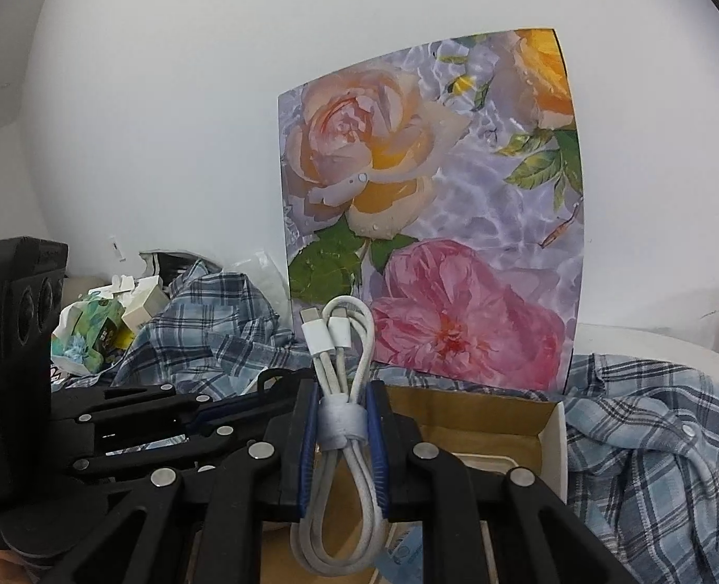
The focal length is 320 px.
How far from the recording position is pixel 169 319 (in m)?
0.36

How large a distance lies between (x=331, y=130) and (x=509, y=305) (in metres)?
0.23

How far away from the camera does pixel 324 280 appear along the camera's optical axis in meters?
0.33

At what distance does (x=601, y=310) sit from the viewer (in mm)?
282

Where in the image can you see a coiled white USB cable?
(339,355)

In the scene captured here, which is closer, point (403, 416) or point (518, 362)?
point (403, 416)

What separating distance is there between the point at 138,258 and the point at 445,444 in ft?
2.98

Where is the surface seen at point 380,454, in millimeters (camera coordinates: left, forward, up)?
(-6, 81, -45)

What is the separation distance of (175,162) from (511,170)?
548 millimetres

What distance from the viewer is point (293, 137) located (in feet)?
1.04

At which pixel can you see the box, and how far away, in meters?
[485,418], 0.201 meters

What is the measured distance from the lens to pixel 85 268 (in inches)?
46.58

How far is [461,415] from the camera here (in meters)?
0.21

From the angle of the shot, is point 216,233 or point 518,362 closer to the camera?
point 518,362

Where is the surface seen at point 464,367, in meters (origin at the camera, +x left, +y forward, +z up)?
(-0.091, 0.262, -0.064)

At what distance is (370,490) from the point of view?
9.0cm

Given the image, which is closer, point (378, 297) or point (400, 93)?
point (400, 93)

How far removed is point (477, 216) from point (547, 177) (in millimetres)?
64

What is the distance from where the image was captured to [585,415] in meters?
0.17
